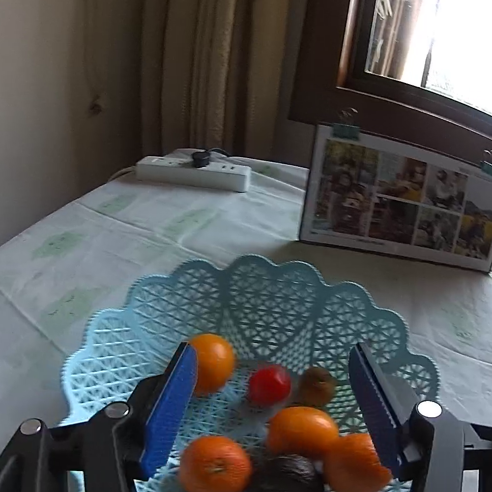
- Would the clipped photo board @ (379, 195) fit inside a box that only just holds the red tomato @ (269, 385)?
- No.
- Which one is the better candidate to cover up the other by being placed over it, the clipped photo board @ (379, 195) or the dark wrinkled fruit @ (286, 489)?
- The clipped photo board.
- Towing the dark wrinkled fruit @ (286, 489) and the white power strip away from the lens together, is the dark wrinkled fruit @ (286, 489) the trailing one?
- Yes.
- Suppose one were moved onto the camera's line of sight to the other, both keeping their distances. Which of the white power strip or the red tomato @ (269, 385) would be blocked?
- The white power strip.
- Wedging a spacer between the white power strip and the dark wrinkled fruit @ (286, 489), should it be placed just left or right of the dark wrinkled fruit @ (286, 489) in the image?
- Left.
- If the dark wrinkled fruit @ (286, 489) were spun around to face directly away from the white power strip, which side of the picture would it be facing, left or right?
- Right.
